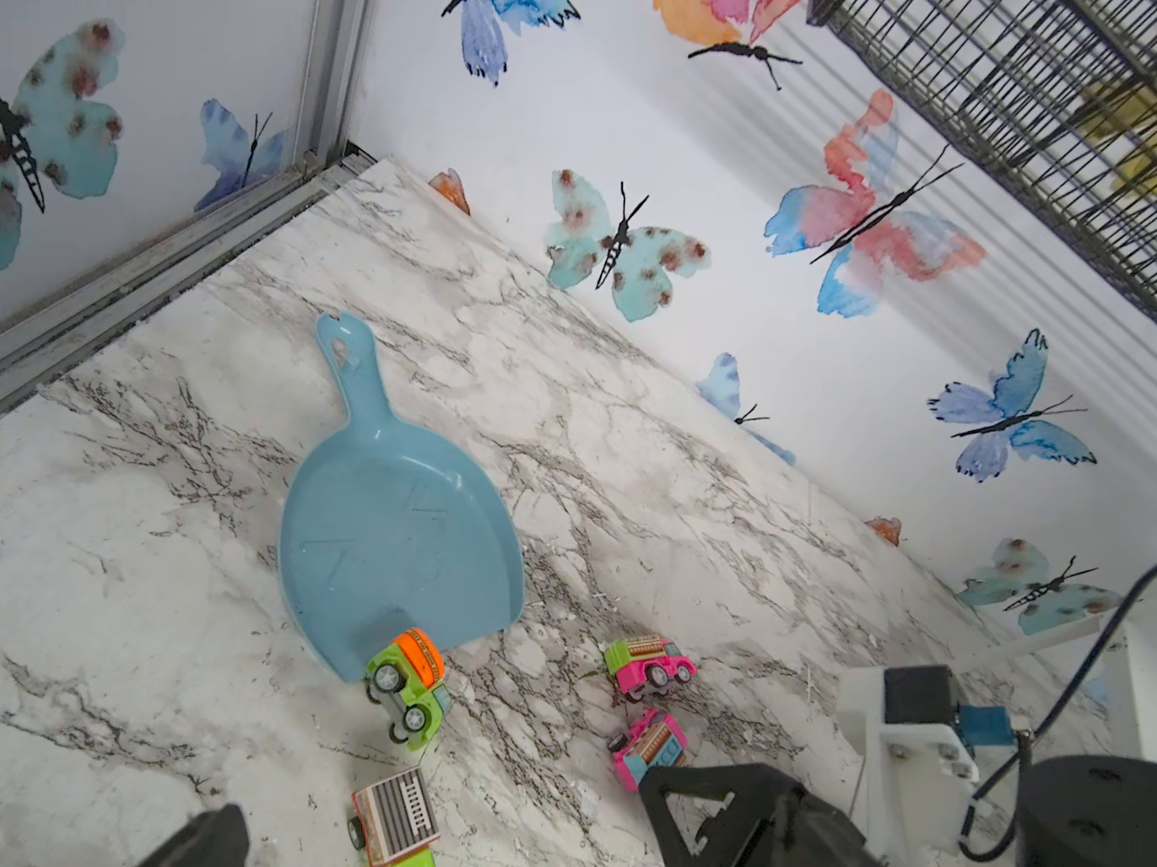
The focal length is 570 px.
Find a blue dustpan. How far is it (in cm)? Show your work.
Pixel: (400, 551)
Endpoints: (282, 518), (466, 454)
Size in the image = sqrt((466 - 282)**2 + (518 - 454)**2) = 195 px
Real size ~ 12.0 cm
Distance from the camera = focal length * real size / size in the image = 570 * 12.0 / 195 = 35.1 cm
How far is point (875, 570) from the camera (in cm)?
56.3
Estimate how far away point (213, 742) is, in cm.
25.2
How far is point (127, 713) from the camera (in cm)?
24.3
